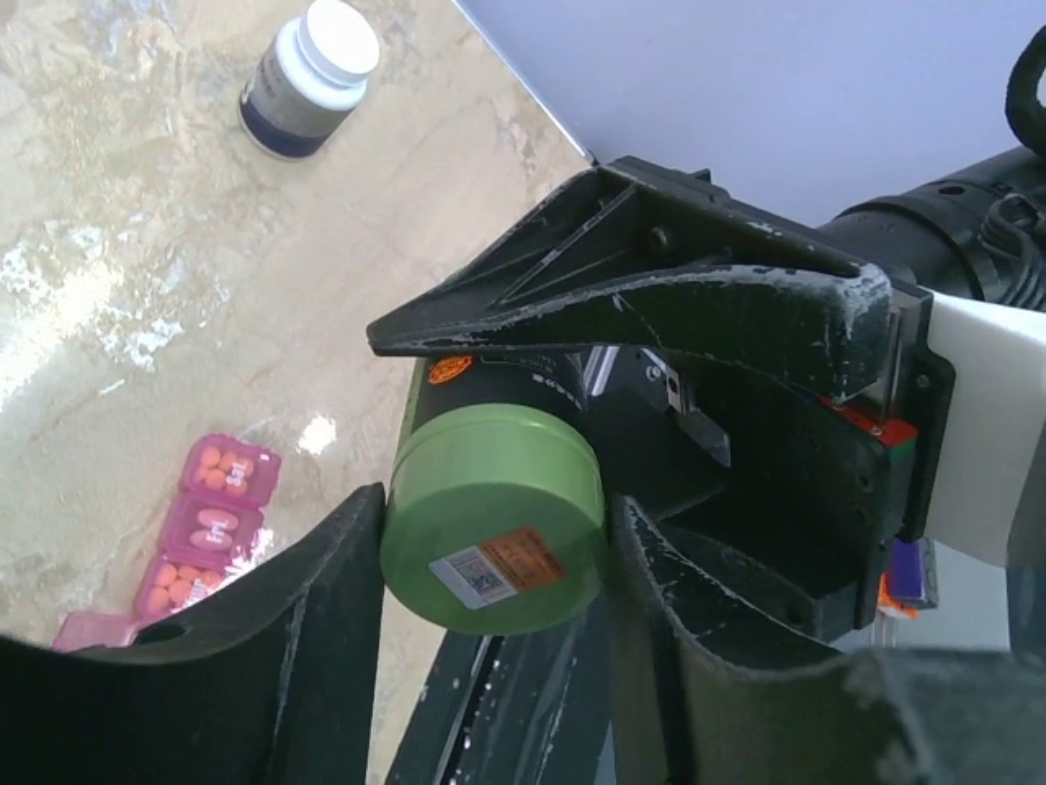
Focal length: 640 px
the pill organiser @ (234, 473) breadth ... 0.029 metres
the pill organiser @ (234, 473) len ... 0.042 metres
